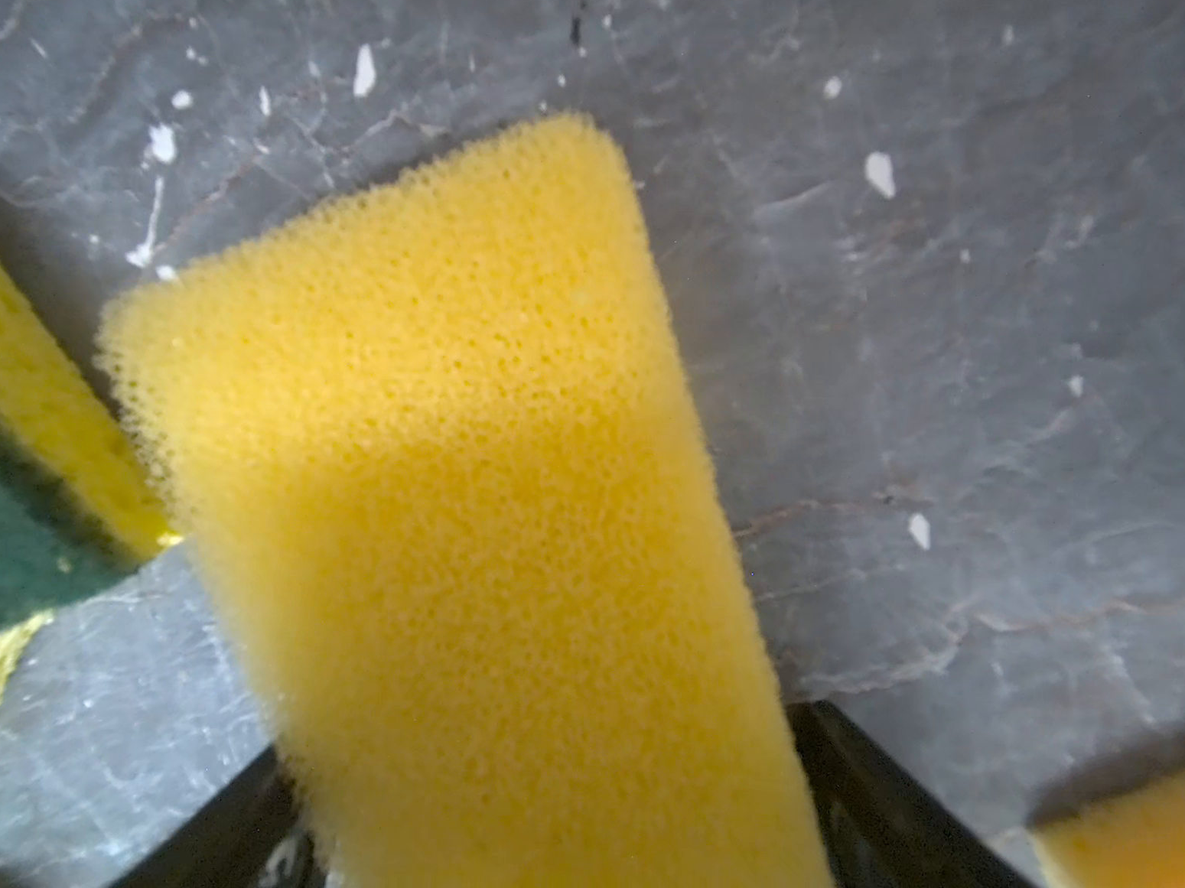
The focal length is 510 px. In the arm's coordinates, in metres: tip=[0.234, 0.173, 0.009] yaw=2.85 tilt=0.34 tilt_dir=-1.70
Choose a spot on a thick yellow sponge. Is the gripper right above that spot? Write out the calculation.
Thick yellow sponge: at (406, 395)
Where the gripper would land: (585, 711)
Offset right in the image ≈ -0.029 m
Offset up in the image ≈ 0.057 m
Image right, in the arm's axes = (cos(yaw), sin(yaw)) = (cos(2.85), sin(2.85)) = (-0.958, 0.287)
Image up, in the arm's axes = (-sin(yaw), cos(yaw)) = (-0.287, -0.958)
Move = offset right × image right + offset up × image up = -0.029 × (-0.958, 0.287) + 0.057 × (-0.287, -0.958) = (0.011, -0.063) m
New position = tip + move = (0.234, 0.173) + (0.011, -0.063) = (0.245, 0.110) m
Distance to move = √(0.011² + (-0.063)²) = 0.064 m
Lined up (within 0.02 m)? 0.064 ≥ 0.02, so no
